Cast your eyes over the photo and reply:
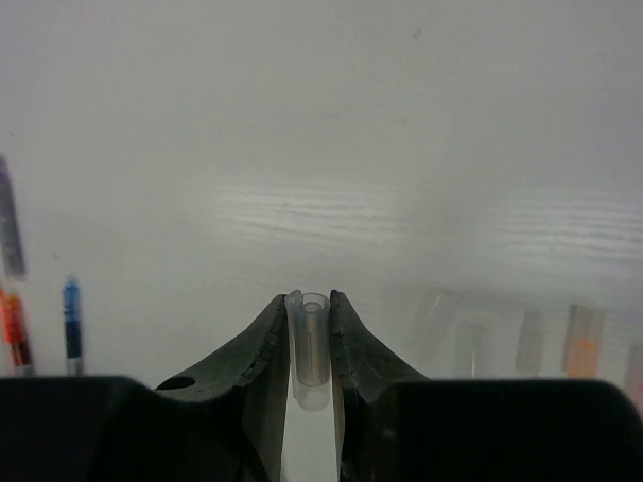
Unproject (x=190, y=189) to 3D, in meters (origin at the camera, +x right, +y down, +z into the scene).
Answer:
(-0.089, -0.035, 0.285)

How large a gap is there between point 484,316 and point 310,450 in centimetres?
13.5

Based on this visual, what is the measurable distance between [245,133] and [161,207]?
3.15 inches

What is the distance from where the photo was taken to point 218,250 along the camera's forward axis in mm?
279

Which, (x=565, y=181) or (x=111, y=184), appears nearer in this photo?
(x=565, y=181)

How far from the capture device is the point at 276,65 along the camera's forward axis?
0.266 m

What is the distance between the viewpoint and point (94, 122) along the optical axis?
311 mm

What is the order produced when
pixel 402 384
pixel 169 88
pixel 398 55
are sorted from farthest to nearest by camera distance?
pixel 169 88
pixel 398 55
pixel 402 384

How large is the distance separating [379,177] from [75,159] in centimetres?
23.1

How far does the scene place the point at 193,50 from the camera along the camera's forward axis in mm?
284

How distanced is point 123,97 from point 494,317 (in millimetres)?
288

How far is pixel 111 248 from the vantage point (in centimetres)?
30.6

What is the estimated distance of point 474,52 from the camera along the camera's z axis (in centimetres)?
22.9

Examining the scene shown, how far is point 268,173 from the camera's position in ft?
0.877

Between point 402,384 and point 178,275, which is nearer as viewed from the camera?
point 402,384

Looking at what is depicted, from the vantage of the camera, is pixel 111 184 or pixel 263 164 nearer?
pixel 263 164

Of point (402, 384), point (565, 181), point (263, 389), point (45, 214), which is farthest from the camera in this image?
point (45, 214)

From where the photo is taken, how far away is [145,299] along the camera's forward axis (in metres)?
0.297

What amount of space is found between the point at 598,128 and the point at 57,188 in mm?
362

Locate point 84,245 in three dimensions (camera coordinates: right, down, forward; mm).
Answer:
(-178, 4, 314)

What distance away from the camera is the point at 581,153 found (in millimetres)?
213

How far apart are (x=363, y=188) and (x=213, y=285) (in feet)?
0.387

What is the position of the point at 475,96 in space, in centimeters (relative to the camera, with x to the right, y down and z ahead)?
(8.5, -7.9, 22.9)
